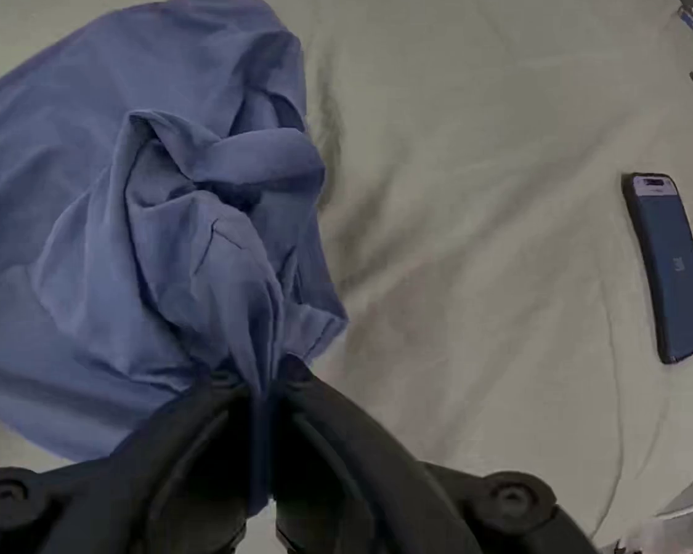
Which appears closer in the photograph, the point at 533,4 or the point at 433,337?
the point at 433,337

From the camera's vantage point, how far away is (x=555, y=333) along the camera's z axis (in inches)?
7.74

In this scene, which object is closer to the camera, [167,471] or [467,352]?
[167,471]

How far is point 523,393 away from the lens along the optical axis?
18.7 centimetres

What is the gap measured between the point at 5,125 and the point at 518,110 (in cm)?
49.8

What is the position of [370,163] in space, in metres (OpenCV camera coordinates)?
(0.017, -0.074, 0.223)

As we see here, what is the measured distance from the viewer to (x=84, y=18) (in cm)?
28.5

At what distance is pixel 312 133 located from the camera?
229 mm

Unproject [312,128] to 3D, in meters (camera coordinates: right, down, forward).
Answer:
(-0.022, -0.103, 0.230)

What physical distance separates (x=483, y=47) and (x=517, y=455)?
31.3 centimetres

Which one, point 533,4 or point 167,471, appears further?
point 533,4

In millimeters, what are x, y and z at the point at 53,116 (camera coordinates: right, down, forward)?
(-275, -143, 224)

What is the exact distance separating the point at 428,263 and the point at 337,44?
0.20 meters

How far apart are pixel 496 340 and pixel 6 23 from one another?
2.942 ft

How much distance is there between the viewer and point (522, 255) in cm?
20.9

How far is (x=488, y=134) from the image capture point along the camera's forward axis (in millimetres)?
232

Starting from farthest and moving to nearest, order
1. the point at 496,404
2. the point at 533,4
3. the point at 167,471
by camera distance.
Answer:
the point at 533,4 > the point at 496,404 > the point at 167,471

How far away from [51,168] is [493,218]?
0.34 m

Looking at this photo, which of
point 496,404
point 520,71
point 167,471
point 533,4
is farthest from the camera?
point 533,4

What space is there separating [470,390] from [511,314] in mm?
50

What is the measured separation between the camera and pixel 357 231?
0.21m

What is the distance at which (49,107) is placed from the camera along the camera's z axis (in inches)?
8.91

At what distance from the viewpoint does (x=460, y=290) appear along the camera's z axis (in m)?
0.20
